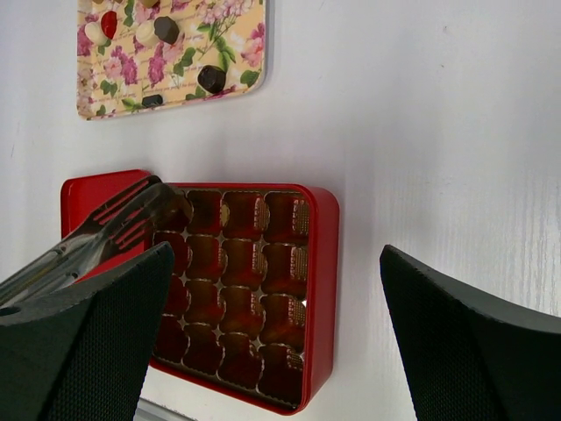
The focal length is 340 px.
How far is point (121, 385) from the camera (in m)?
0.103
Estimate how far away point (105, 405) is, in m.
0.094
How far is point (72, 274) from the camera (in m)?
0.216
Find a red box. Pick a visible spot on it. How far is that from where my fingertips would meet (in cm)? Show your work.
Where the fingertips would meet: at (275, 252), depth ≈ 14.9 cm
Red box: at (283, 240), depth ≈ 30.6 cm
Forward = object depth - fingertip depth = 30.6 - 14.9 = 15.7 cm
Right of the fingertips ≈ 0.4 cm
Down from the fingertips ≈ 0.9 cm
Distance = √(forward² + right² + down²) = √(15.7² + 0.4² + 0.9²) = 15.7 cm
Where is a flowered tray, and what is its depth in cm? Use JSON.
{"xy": [121, 72], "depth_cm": 43.6}
